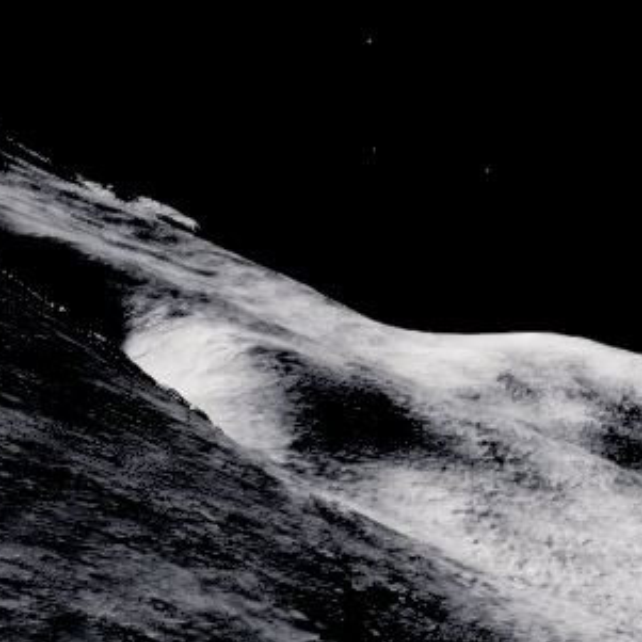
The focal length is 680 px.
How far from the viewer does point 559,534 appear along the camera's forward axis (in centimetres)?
7765

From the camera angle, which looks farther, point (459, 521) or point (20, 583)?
point (459, 521)

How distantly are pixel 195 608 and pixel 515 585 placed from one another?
99.5ft

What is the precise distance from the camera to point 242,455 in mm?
31483

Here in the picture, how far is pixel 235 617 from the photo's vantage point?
49.1 ft

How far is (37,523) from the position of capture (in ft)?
42.2

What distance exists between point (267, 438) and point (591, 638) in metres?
42.8

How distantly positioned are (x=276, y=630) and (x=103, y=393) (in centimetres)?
1181

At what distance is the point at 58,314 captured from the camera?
108ft

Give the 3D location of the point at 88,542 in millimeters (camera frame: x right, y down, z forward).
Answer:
(-4911, 4688, 13564)

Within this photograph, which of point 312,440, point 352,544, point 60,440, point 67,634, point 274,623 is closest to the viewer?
point 67,634

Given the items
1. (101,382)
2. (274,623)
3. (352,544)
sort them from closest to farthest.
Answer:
(274,623) → (101,382) → (352,544)

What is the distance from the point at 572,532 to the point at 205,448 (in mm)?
65280

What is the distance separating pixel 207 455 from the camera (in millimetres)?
26046

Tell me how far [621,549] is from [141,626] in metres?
78.0

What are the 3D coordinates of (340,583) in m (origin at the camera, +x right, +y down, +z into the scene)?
(0.50, 8.69, 22.17)

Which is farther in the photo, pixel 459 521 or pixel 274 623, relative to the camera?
pixel 459 521

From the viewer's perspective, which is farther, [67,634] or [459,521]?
[459,521]

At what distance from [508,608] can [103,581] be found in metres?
24.7

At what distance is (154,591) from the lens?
13496 mm

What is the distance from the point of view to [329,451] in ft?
254

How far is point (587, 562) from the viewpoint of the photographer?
69.6 meters

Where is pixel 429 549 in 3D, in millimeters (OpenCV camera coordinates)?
(5760, 12826, 38222)
